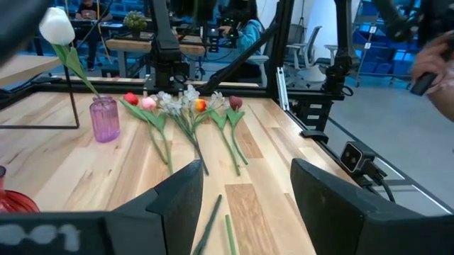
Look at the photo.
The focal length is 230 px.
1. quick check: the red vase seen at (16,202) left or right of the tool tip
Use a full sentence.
To center on the red vase seen at (16,202), the arm must translate left.
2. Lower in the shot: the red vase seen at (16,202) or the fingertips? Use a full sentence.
In the shot, the red vase seen at (16,202) appears lower than the fingertips.
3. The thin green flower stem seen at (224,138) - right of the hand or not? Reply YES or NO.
NO
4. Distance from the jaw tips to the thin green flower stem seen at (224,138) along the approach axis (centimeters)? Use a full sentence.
The approach depth from the fingertips to the thin green flower stem seen at (224,138) is about 37.2 centimeters.
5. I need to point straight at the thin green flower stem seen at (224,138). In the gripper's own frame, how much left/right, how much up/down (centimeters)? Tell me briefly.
Move 2.0 centimeters to the left and 13.5 centimeters down.
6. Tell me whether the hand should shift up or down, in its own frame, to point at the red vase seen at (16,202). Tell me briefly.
You'd move down.
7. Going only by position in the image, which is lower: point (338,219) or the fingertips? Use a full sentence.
Point (338,219) is lower in the image.
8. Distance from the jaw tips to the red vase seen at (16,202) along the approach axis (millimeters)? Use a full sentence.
Along where the gripper points, the separation between its tips and the red vase seen at (16,202) is 70 millimeters.
